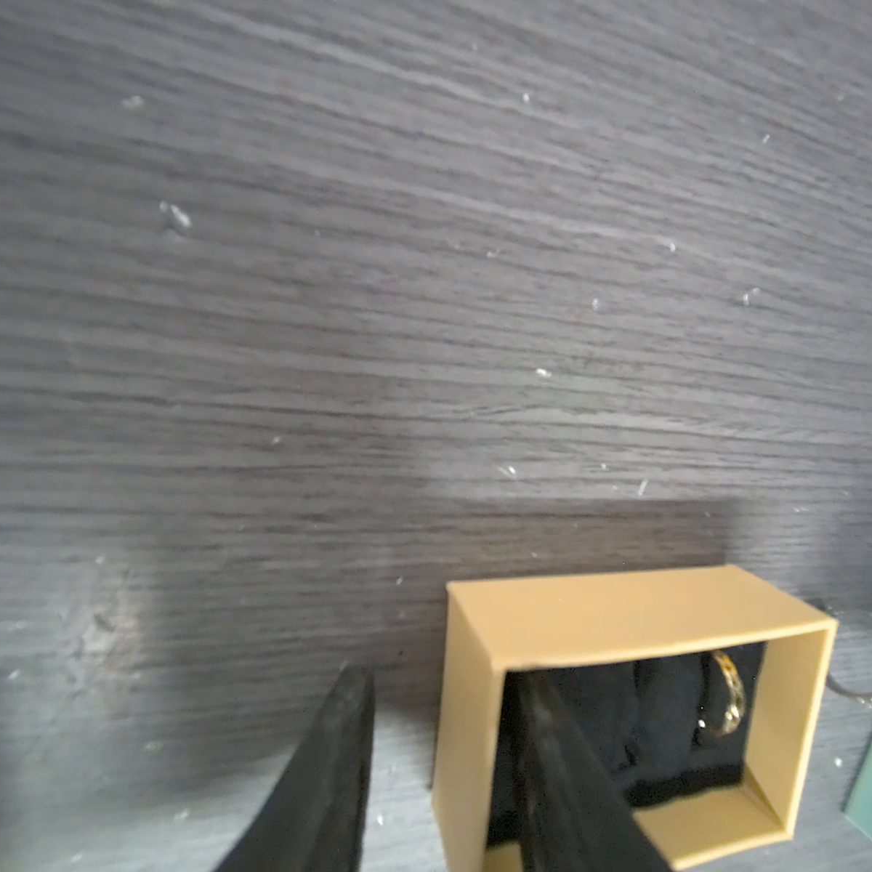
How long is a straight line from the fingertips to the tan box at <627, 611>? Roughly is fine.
It's 4 cm.

